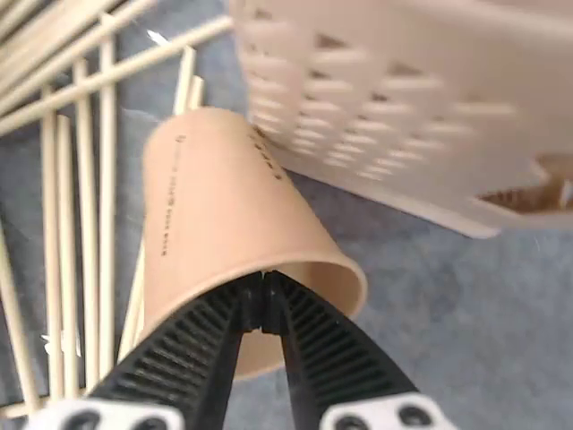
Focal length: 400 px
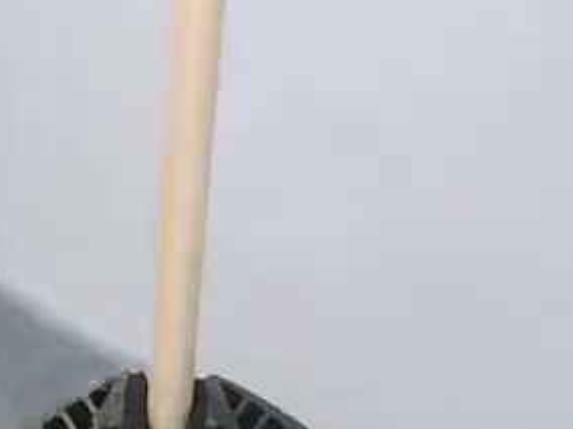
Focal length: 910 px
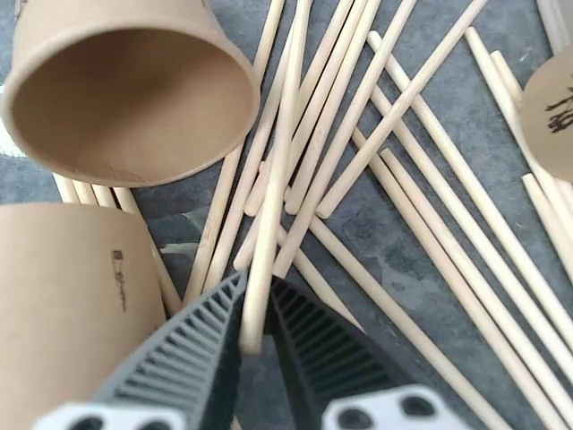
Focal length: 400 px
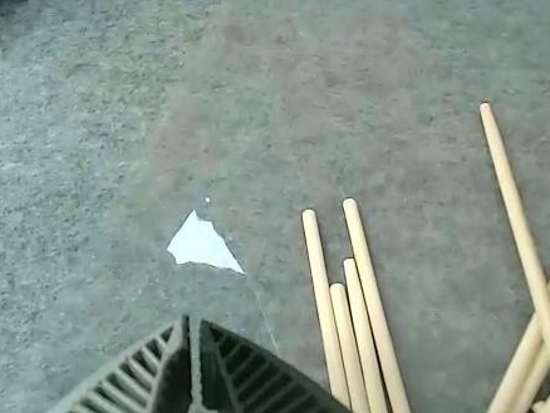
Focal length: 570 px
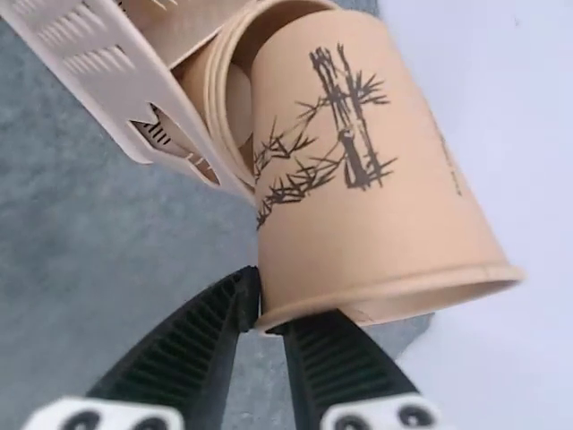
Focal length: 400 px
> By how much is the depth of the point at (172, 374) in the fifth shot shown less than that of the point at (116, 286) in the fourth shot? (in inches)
5.9 in
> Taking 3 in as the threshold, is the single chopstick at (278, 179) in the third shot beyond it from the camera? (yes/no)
yes
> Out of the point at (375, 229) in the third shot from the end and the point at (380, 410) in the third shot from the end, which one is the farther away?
the point at (375, 229) in the third shot from the end
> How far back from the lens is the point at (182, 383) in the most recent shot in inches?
3.3 in
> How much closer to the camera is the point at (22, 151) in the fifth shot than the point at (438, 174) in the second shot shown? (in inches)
8.2 in
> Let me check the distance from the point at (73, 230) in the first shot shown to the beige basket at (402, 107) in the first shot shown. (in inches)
6.7 in
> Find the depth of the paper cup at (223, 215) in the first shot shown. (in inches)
5.0 in
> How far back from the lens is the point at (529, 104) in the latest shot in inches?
14.8 in
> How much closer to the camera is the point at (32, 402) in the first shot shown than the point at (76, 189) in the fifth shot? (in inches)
3.0 in
